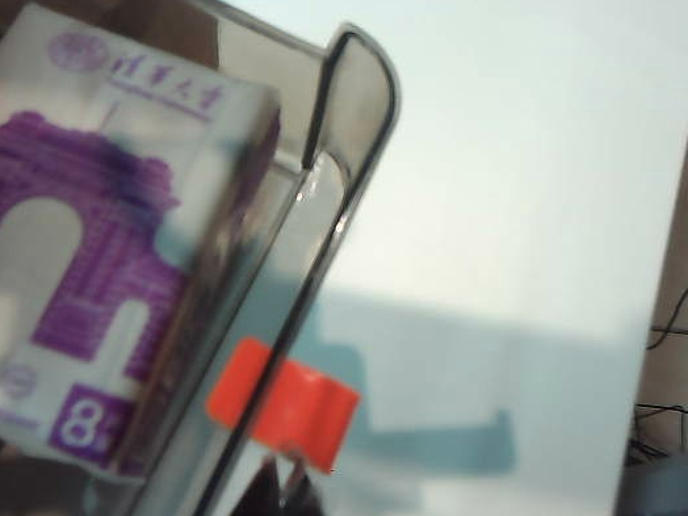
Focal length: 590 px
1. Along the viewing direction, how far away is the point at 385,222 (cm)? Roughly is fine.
Roughly 25 cm
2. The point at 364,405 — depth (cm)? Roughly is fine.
Roughly 22 cm
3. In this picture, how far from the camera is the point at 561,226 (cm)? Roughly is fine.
Roughly 26 cm
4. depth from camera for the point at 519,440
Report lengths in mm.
Roughly 225 mm
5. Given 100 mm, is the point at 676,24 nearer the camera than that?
No
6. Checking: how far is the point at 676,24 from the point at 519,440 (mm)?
Roughly 234 mm
